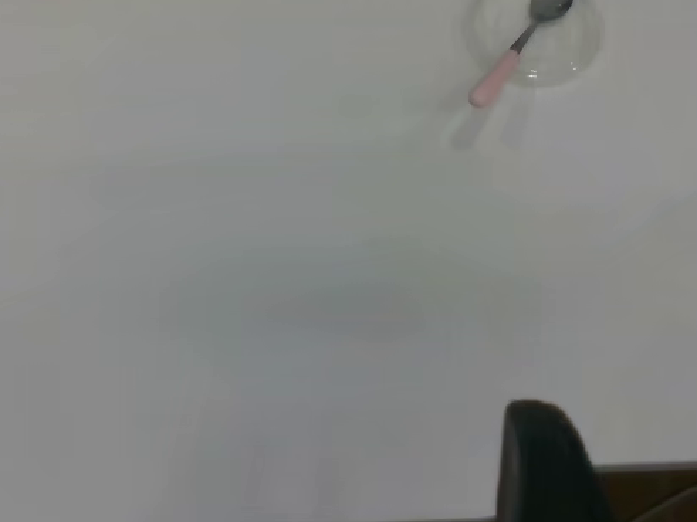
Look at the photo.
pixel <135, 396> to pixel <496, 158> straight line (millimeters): 257
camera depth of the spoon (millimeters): 568
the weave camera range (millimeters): weave not found
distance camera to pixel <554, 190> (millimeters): 527
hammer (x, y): hammer not found
